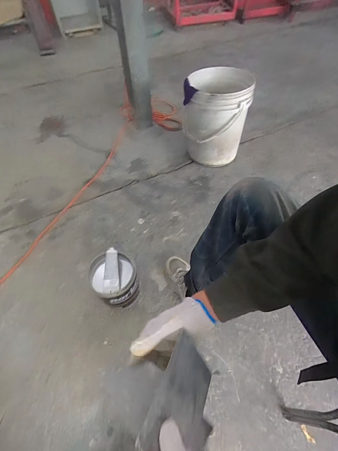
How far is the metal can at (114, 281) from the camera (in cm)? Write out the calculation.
Edges: (113, 247), (113, 307)
Physical span ≈ 20.1 cm
Span in the image = 307 - 247 = 60 px
Focal length ≈ 230 px
Distance = focal length · physical span / span in the image = 230 · 20.1 / 60 = 77.0 cm
